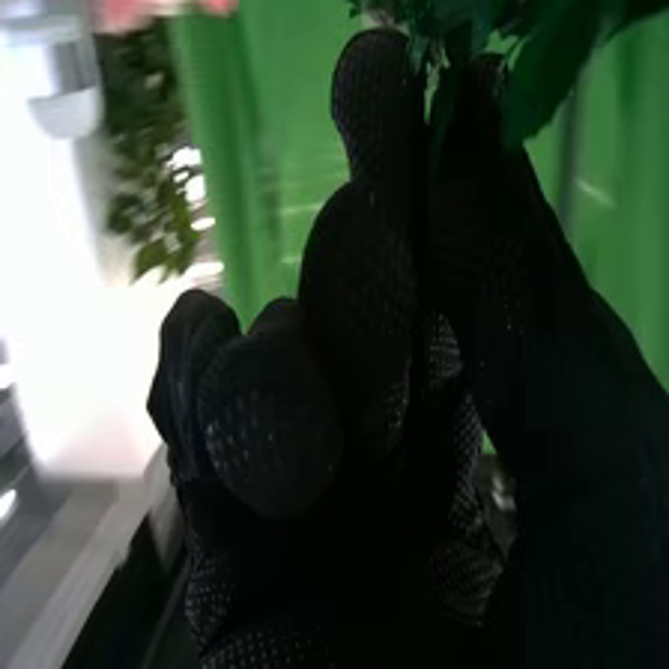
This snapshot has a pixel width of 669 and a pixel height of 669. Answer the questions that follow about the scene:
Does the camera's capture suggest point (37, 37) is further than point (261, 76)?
Yes

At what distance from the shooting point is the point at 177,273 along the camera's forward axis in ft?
10.54

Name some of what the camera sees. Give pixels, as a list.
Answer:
- pink bloom (126, 13)

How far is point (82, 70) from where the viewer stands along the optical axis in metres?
2.47

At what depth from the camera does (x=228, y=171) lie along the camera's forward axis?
1.41 meters

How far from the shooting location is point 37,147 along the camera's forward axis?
2.59m

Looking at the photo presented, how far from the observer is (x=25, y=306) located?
2912mm

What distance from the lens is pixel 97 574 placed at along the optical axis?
2.75 m

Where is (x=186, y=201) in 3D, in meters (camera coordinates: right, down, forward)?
(-1.410, -0.686, 3.138)

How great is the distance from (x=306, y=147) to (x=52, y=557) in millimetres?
3196

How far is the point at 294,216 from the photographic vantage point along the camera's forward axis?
140.3 centimetres

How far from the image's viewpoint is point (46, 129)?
244.4 centimetres

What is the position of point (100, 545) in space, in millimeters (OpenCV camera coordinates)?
(-2078, 1048, 2923)

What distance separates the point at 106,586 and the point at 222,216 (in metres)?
2.37

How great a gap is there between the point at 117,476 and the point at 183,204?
1609mm

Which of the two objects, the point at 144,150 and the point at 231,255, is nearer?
the point at 231,255

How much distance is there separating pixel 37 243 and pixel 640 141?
12.698 feet
